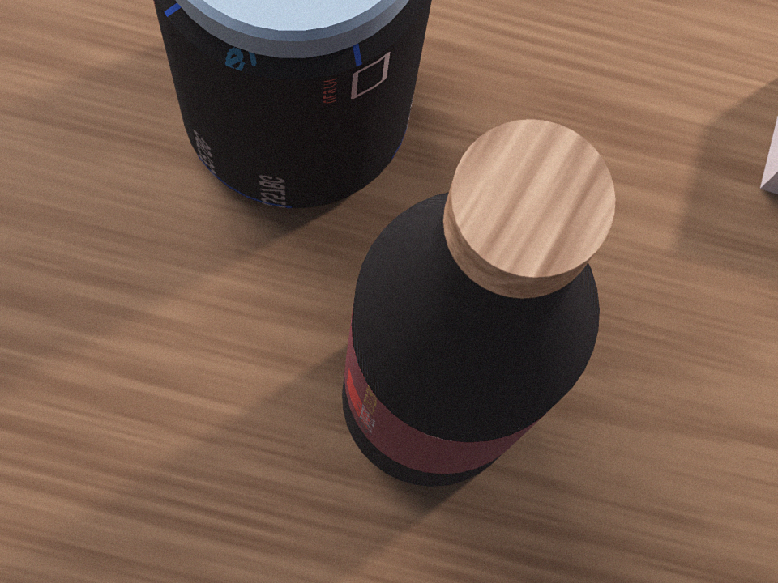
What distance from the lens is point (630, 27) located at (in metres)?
0.528

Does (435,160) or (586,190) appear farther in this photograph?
(435,160)

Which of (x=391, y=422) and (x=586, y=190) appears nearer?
(x=586, y=190)

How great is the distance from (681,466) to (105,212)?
21.2 cm

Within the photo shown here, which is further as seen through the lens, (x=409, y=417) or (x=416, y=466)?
(x=416, y=466)

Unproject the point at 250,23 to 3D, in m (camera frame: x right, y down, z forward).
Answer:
(-0.034, -0.066, 0.366)

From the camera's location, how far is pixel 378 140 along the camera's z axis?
1.517 feet

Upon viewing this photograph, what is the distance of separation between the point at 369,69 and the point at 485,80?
0.134 m

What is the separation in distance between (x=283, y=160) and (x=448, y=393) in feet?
0.442

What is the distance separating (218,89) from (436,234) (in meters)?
0.126

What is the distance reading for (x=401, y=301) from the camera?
332mm

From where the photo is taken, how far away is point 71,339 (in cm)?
49.2

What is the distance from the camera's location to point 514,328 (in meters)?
0.308

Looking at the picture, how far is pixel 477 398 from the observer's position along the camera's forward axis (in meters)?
0.340

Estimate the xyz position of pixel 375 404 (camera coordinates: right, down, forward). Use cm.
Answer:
(-0.3, 2.9, 38.6)

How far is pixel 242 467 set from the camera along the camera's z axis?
48.5 centimetres

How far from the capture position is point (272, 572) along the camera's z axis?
1.569ft

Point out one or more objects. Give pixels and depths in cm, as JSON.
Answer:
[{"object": "bottle", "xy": [478, 305], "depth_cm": 29.6}]
